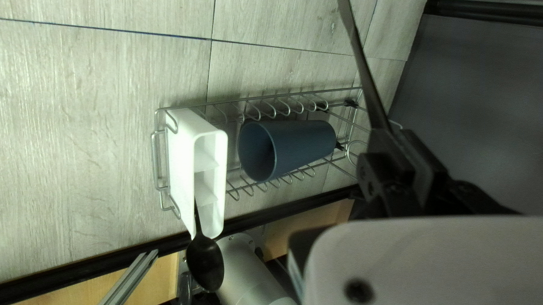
Prompt: How wide does the hand have to open to take the dark blue cup?
Response: About 7.9cm, judging by the image.

Prompt: what is distance between the black spoon near (205, 258) and the white cutlery holder near (199, 169)
Response: Close to 10.1cm.

Prompt: I need the length of the dark blue cup.
Response: Looks like 15.7cm.

Prompt: Camera distance of the dark blue cup?
Response: Roughly 42.3cm.

